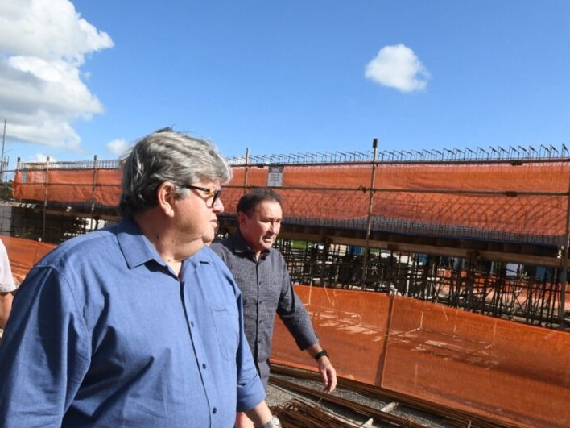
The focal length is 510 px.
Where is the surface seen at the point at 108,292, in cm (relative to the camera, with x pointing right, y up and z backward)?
(-45, -20, -138)

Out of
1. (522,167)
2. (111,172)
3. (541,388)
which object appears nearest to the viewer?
(541,388)

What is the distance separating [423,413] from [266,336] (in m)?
3.51

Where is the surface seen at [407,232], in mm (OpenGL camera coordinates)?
(2678, -403, -10946)

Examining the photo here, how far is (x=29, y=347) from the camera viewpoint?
1.28m

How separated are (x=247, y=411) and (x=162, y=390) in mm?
732

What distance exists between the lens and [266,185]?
1412 cm

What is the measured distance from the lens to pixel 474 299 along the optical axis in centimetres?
1392

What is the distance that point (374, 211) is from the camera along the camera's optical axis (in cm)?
1134

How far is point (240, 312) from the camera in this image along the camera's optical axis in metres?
2.02

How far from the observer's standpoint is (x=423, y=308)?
6180 mm

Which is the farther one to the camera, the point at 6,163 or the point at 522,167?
the point at 6,163

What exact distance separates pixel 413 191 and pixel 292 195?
14.0 ft

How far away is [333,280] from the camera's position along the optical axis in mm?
16608

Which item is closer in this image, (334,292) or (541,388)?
(541,388)

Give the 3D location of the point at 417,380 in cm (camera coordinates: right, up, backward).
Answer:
(163, -204, -606)

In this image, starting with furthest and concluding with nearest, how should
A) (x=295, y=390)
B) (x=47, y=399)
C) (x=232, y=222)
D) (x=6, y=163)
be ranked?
(x=6, y=163)
(x=232, y=222)
(x=295, y=390)
(x=47, y=399)

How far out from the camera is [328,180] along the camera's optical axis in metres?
12.3

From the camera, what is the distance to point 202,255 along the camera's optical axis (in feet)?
6.12

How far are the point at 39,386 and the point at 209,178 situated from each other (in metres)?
0.72

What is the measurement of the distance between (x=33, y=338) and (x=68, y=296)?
0.12 meters

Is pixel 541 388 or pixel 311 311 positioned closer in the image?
pixel 541 388

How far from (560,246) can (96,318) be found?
342 inches
